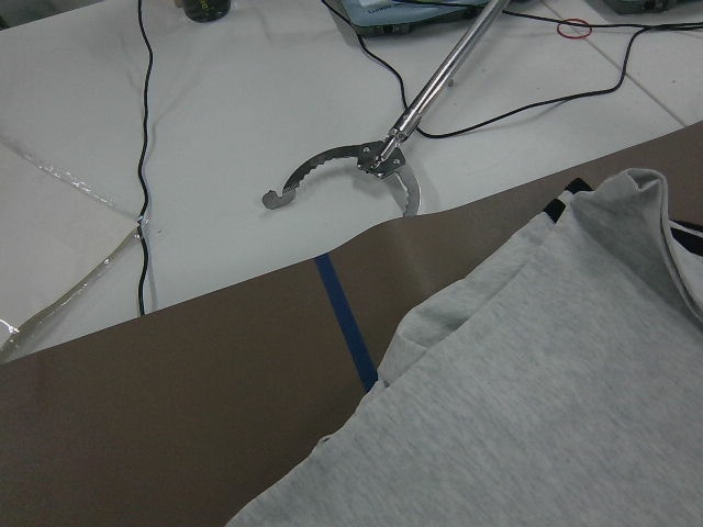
For point <137, 89> versus point <97, 194>, the deeper object is point <137, 89>.
The distance from the camera to point <332, 201> is 51.4 centimeters.
The depth of point <254, 68> is 65.9 centimeters.
Along the camera's viewing axis, point <190, 419> is 29.3 centimeters out.
The actual distance between point <395, 412> and point <359, 126> is close to 38.8 centimeters.
